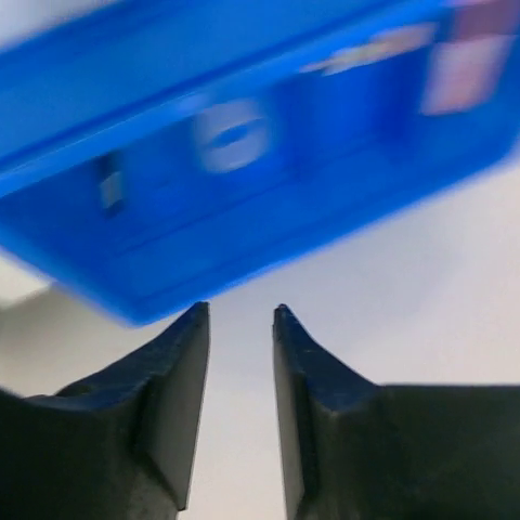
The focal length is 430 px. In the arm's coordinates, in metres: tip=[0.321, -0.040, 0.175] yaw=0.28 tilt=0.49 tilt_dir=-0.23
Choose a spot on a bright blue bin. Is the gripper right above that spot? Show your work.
Bright blue bin: pixel (161, 148)
Going straight down, the gripper lands at: (112, 35)
Offset right in the picture ~ 0.008 m
Offset up in the picture ~ -0.089 m
Picture right, in the arm's axes = (cos(yaw), sin(yaw)) = (cos(0.28), sin(0.28)) = (0.961, 0.276)
Picture up, in the arm's axes = (-sin(yaw), cos(yaw)) = (-0.276, 0.961)
Move = offset right * picture right + offset up * picture up = 0.008 * (0.961, 0.276) + (-0.089) * (-0.276, 0.961) = (0.032, -0.083) m
Target = tip + move = (0.321, -0.040) + (0.032, -0.083) = (0.353, -0.123) m
Distance to move = sqrt(0.032**2 + (-0.083)**2) = 0.089 m
Lined up (within 0.02 m)? 0.089 >= 0.02, so no
